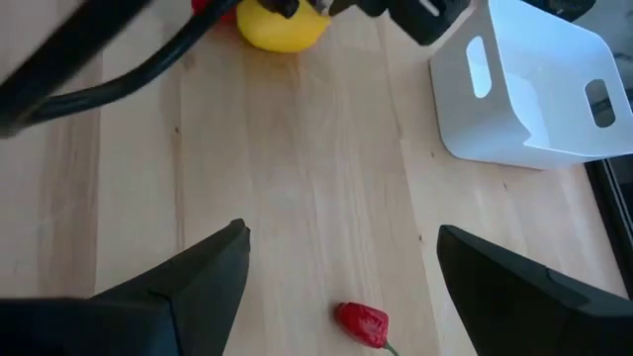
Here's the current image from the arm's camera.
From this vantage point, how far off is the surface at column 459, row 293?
roughly 93 mm

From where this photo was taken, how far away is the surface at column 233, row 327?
roughly 198 mm

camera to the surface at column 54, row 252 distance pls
roughly 172 mm

